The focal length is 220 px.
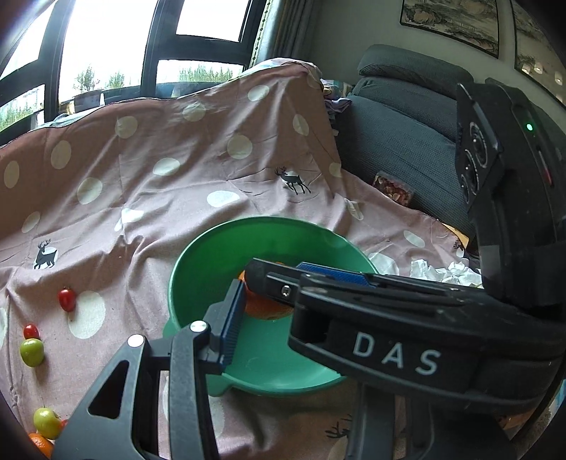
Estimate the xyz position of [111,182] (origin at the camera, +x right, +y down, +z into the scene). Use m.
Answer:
(-0.372, -0.105, 0.350)

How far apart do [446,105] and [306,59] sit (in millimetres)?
863

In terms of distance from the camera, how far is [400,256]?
40.1 centimetres

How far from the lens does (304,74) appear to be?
21.43 inches

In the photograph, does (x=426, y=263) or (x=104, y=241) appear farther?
(x=426, y=263)

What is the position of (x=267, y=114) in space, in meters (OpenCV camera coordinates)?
(-0.044, -0.323, 0.536)

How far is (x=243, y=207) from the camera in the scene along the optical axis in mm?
401

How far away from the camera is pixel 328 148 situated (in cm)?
62.3

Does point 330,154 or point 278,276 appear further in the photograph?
point 330,154

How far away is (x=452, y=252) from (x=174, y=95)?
148.1 centimetres

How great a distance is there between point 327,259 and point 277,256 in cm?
6.7

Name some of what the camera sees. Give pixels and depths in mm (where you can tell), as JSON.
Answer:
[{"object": "dark sofa", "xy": [400, 141], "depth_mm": 595}, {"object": "pink polka-dot cloth", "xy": [159, 170], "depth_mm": 422}, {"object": "mandarin", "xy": [263, 305], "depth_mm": 119}, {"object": "bowl", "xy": [219, 248], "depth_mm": 238}, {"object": "orange", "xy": [41, 445]}]

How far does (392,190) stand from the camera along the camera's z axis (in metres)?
0.547

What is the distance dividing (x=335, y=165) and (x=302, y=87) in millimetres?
266

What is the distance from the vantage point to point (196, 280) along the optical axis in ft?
0.674

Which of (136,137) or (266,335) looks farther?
(136,137)

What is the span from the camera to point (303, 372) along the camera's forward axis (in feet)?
0.609

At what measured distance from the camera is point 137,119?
0.411m
